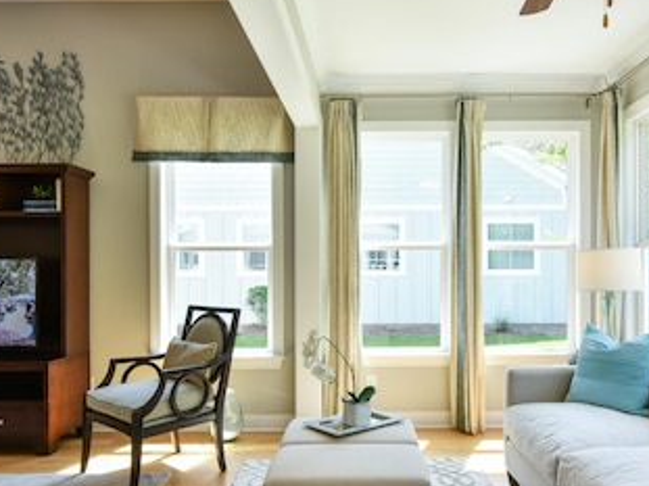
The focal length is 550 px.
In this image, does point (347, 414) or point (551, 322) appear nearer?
point (347, 414)

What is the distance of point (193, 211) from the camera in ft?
14.1

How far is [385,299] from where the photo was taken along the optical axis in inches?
170

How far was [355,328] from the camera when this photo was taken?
404 centimetres

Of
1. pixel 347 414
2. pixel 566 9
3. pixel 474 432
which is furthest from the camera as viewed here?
pixel 474 432

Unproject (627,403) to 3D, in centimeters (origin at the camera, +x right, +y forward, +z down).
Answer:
(155, 263, 82)

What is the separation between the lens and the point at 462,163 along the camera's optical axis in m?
4.11

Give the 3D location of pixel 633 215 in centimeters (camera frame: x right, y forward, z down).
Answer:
(228, 388, -19)

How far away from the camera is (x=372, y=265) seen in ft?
14.2

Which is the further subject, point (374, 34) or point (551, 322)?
point (551, 322)

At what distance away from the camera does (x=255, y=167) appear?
427cm

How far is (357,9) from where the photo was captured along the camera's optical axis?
323cm

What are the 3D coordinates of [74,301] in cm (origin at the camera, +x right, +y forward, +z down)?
(-173, 396, 42)

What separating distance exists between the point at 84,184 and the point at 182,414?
1949 mm

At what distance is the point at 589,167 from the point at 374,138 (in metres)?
1.70

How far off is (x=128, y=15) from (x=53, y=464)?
10.3ft

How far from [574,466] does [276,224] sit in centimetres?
277

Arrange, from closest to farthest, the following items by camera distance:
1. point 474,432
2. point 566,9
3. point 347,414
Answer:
point 347,414 → point 566,9 → point 474,432

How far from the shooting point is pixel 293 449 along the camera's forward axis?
2143 mm

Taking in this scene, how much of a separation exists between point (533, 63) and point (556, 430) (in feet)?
8.97

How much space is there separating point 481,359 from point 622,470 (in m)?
2.09

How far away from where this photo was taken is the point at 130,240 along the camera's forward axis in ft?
13.8
